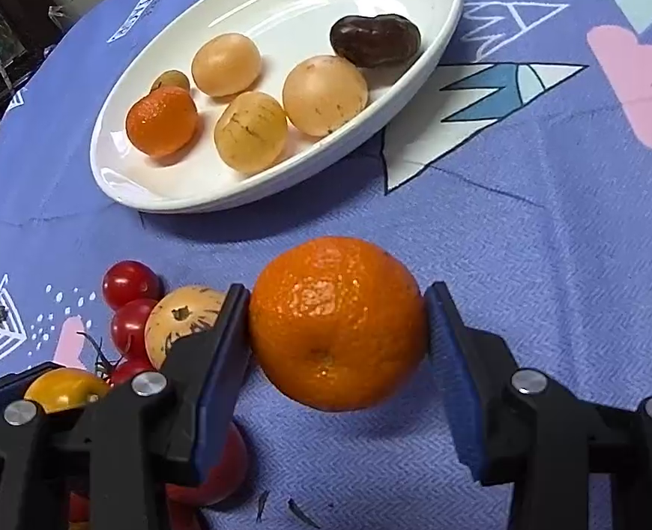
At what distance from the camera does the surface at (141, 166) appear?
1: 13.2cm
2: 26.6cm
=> 2
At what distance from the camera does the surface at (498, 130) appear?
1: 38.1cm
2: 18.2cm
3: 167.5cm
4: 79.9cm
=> 2
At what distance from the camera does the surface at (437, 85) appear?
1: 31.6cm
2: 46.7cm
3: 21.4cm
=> 3
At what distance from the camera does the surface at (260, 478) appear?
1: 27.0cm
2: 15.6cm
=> 2
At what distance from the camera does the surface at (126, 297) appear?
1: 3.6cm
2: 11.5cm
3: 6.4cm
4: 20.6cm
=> 4
